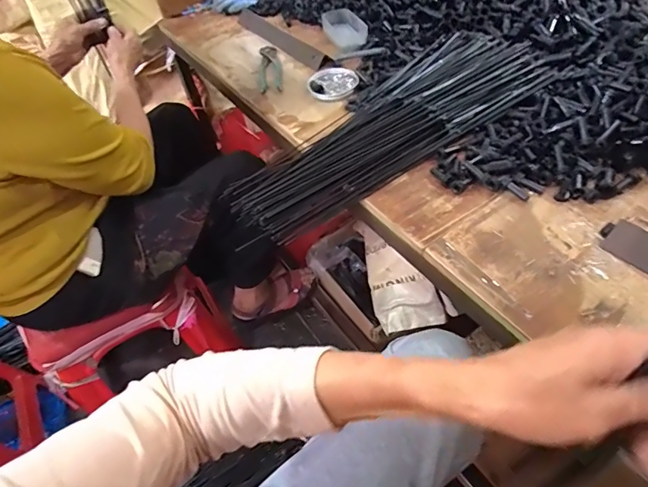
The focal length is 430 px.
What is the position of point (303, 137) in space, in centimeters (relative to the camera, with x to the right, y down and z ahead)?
(-3.2, -17.0, 67.8)

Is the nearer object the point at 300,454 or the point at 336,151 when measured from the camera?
the point at 300,454

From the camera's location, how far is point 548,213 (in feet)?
1.77

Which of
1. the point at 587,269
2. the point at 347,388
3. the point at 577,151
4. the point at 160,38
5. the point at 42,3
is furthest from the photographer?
the point at 42,3

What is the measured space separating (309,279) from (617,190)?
76.0 cm

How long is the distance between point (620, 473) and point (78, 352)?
1.05 meters

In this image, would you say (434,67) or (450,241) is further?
(434,67)

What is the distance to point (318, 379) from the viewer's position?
30.1 cm

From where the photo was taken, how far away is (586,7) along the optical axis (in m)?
0.77

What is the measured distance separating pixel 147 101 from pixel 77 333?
0.69 meters

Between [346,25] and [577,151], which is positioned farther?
[346,25]

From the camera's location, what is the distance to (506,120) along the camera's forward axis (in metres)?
0.63

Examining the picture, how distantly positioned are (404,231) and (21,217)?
1.768 feet

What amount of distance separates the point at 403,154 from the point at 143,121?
49.1 centimetres

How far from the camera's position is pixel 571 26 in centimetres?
73.9

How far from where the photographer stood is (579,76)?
64.0 centimetres

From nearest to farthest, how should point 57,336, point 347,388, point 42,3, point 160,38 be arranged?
1. point 347,388
2. point 57,336
3. point 160,38
4. point 42,3

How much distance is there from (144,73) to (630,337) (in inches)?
46.33

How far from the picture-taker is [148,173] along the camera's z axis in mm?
733

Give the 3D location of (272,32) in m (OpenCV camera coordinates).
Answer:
(-0.116, -0.469, 0.931)

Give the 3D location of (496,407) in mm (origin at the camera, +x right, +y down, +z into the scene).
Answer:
(96, 91, 249)

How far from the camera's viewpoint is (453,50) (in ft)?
2.40

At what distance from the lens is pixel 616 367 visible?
23.6 centimetres
